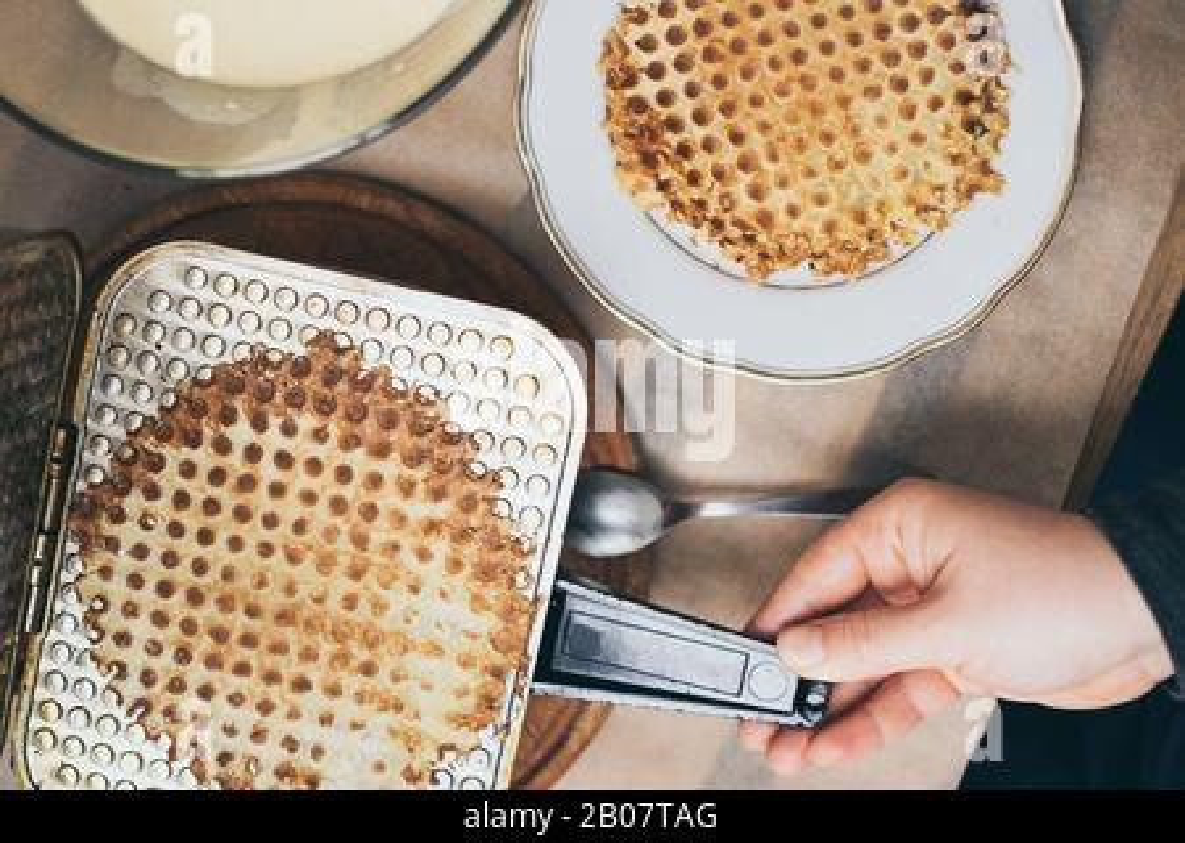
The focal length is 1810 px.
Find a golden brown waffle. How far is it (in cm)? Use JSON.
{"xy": [304, 578], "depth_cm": 61.1}
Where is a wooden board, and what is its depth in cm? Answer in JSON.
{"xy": [414, 264], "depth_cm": 66.1}
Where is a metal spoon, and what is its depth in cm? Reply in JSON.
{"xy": [657, 512], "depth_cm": 65.9}
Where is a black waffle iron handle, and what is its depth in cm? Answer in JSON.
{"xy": [664, 662], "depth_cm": 62.6}
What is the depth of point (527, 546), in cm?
60.8
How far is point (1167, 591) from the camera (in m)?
0.647
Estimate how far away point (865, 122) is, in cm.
63.4
